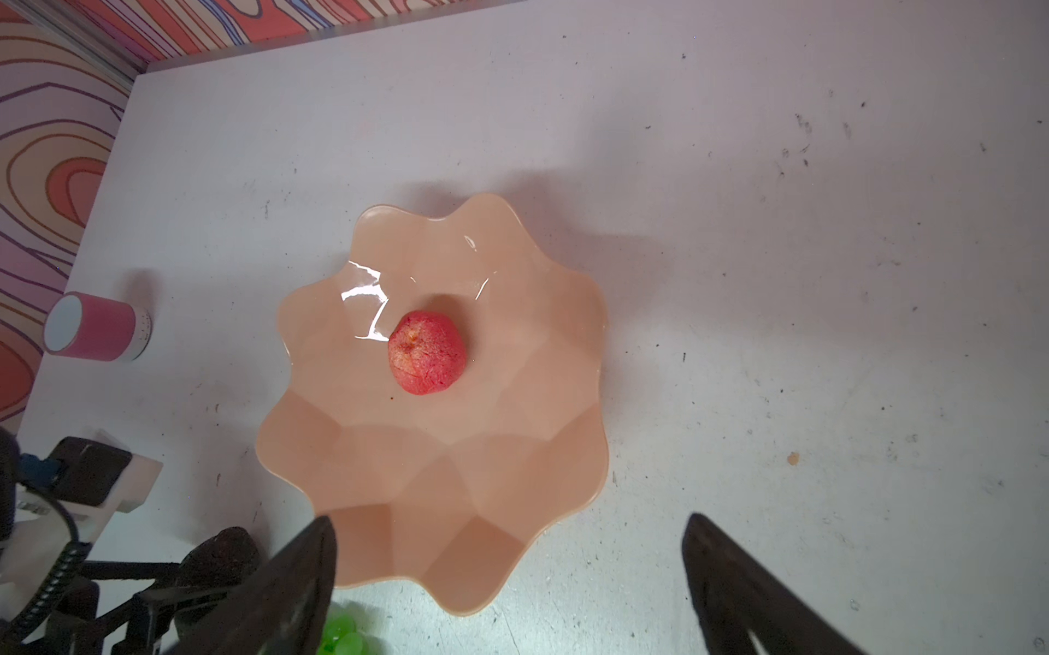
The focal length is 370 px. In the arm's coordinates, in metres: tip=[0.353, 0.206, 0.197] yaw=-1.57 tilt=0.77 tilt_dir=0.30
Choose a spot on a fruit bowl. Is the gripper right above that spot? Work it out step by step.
Fruit bowl: pixel (442, 476)
Where the gripper would land: (565, 476)
Gap right in the image ≈ -0.097 m
Gap up in the image ≈ -0.006 m
Image right, in the arm's axes = (cos(yaw), sin(yaw)) = (cos(-1.57), sin(-1.57)) = (0.001, -1.000)
Image up, in the arm's axes = (-sin(yaw), cos(yaw)) = (1.000, 0.001)
Move = gap right * image right + gap up * image up = -0.097 * (0.001, -1.000) + (-0.006) * (1.000, 0.001) = (-0.006, 0.097) m
New position = tip + move = (0.353, 0.206) + (-0.006, 0.097) = (0.347, 0.303) m
Length of the move = sqrt((-0.006)^2 + 0.097^2) = 0.097 m
Lined up (within 0.02 m)? 0.097 >= 0.02, so no
